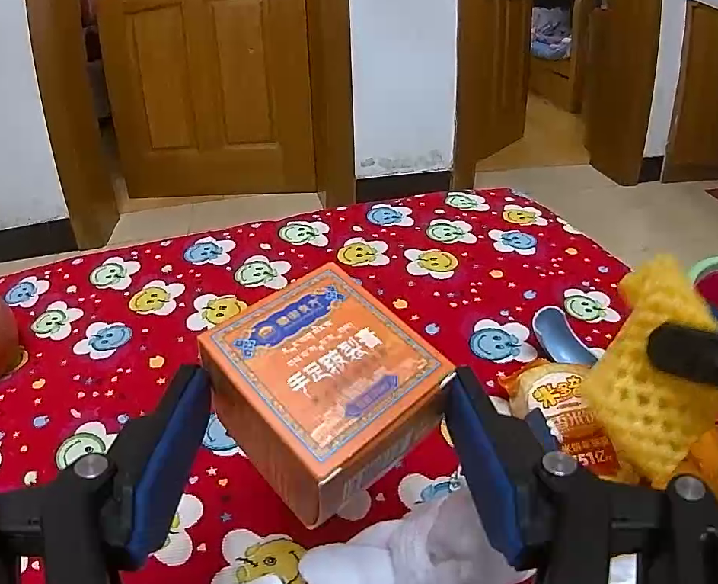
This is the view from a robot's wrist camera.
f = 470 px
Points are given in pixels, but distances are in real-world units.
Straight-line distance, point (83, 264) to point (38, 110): 124.2 cm.
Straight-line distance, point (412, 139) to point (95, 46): 128.7 cm.
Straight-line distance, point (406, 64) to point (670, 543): 149.6 cm.
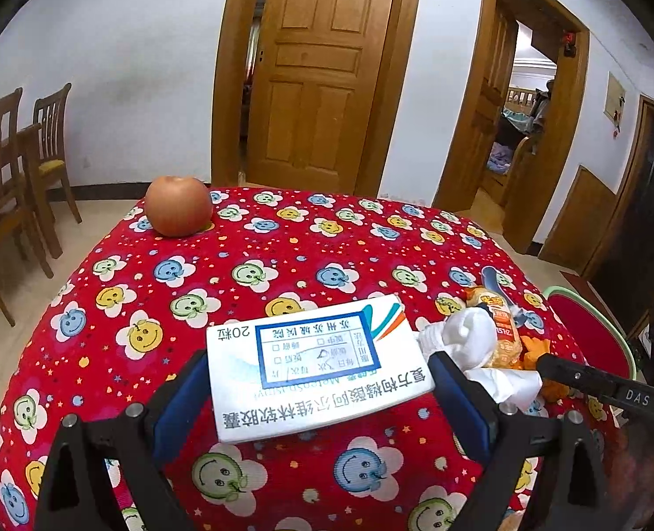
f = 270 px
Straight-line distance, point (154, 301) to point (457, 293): 27.4 cm.
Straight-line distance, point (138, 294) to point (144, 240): 9.0 cm.
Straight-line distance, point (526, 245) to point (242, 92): 229.7 cm.
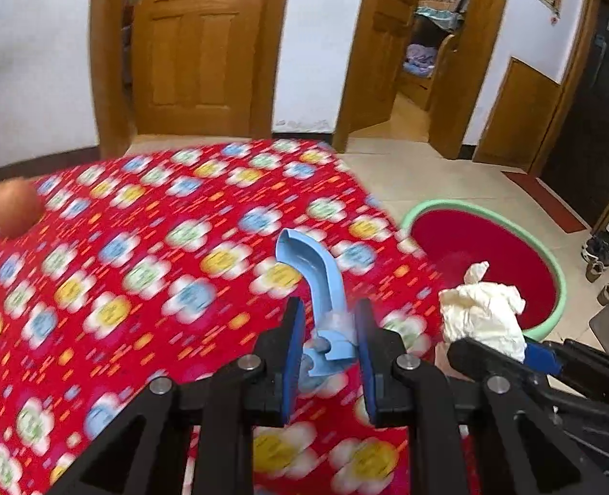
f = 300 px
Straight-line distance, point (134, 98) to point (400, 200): 170.7 cm.
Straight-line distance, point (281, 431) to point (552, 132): 282.5 cm.
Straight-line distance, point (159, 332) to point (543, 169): 295.8 cm.
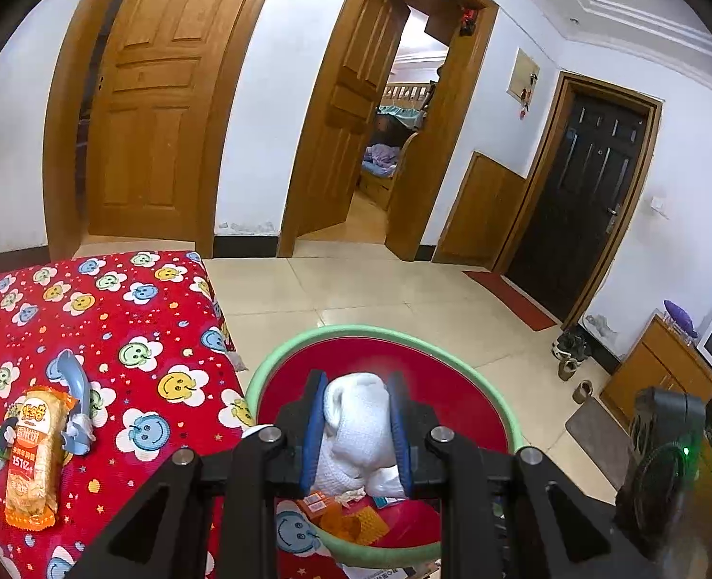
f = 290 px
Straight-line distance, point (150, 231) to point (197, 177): 43.3 cm.
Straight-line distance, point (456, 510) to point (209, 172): 145.1 cm.
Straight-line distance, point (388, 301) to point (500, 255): 147.1 cm.
